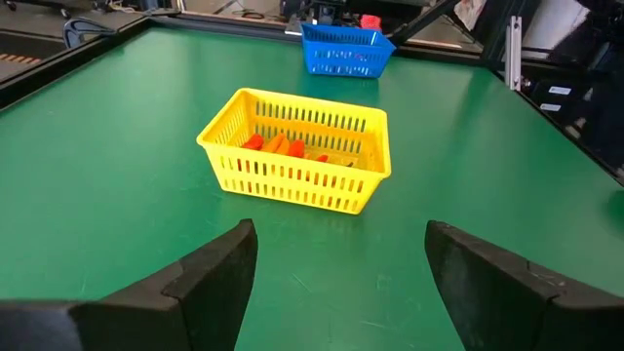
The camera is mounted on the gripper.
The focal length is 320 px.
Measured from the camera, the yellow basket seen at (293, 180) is 0.262 m away.
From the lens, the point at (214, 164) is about 0.263 m away.
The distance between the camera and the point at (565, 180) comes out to 0.355 m.
